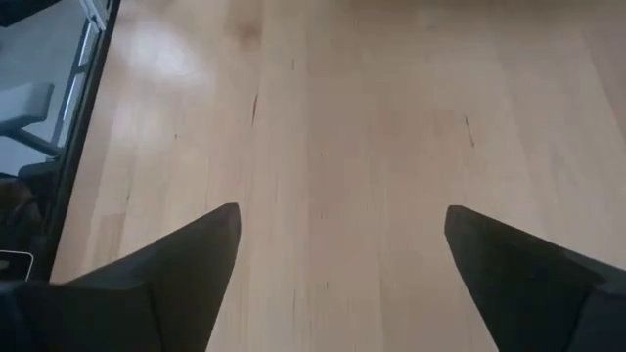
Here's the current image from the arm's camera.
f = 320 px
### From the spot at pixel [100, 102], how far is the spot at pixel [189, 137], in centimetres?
As the crow flies, the spot at pixel [100, 102] to the spot at pixel [189, 137] is 16.3 centimetres.

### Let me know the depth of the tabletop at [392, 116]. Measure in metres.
Relative to the camera, the tabletop at [392, 116] sits at a depth of 0.224 metres.

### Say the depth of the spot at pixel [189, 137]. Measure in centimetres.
In this image, the depth of the spot at pixel [189, 137] is roughly 29.6 centimetres.

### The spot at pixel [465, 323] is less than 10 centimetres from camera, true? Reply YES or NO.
NO

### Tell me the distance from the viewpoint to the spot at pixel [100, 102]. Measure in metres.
The spot at pixel [100, 102] sits 0.371 metres from the camera.

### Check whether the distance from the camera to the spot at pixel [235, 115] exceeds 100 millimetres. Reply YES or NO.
YES

